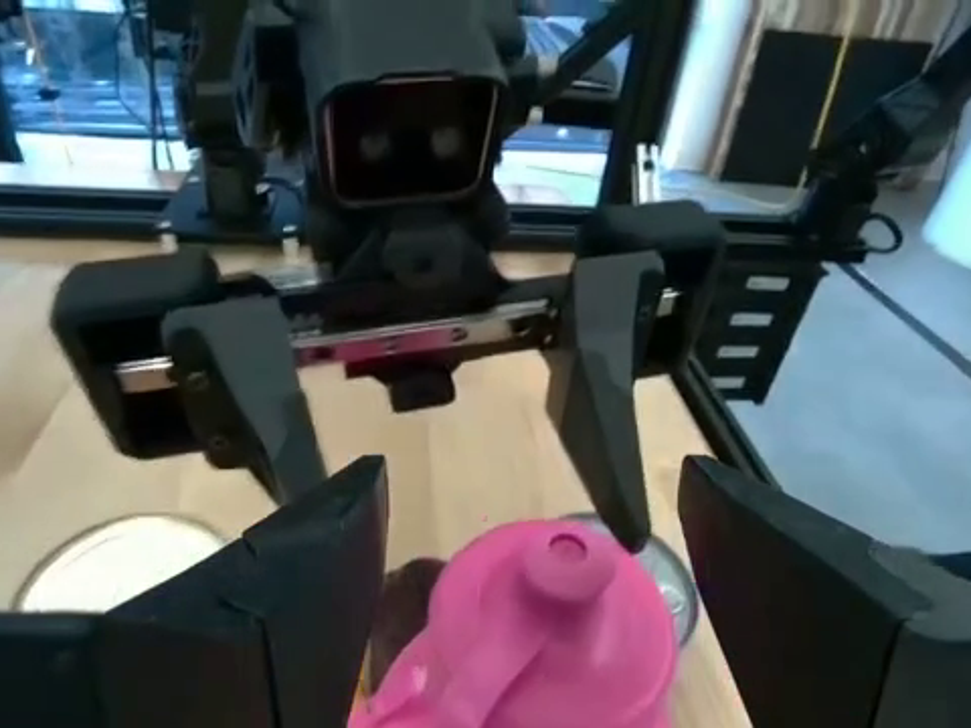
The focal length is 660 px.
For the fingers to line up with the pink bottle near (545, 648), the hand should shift 0.4cm right.
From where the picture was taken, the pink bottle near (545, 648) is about 11.7cm away.
